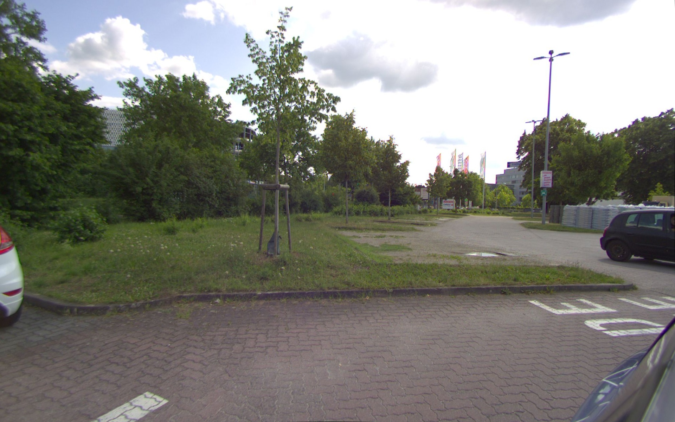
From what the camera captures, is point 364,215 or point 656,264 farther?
point 364,215

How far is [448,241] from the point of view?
12.6m

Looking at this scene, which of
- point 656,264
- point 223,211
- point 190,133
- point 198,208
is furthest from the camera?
point 190,133

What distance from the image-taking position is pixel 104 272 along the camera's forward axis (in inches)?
230

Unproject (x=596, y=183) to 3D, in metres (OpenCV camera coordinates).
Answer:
(19.81, -1.70, 26.20)

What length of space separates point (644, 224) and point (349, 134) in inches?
493

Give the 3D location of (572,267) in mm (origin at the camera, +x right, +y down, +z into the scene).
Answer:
(4969, 1206, 7227)

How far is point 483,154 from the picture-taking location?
2701 inches

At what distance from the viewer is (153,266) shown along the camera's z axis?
5.92m

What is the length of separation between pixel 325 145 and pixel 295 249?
1104 centimetres

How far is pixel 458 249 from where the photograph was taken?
10.3 meters

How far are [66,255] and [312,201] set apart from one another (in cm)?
2199

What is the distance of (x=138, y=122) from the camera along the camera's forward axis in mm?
23271

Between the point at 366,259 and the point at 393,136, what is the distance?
19.8 metres

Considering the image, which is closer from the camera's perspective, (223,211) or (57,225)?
(57,225)

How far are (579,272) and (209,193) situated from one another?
1740 centimetres

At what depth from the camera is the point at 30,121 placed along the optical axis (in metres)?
9.95

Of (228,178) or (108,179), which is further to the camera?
(228,178)

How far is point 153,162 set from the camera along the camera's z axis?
54.5ft

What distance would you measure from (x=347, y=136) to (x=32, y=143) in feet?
41.8

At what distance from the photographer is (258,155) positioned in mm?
38170

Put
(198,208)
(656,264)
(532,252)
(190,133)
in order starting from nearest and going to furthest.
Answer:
(656,264)
(532,252)
(198,208)
(190,133)

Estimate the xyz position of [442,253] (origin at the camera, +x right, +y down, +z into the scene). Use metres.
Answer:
(2.83, 1.15, 9.00)
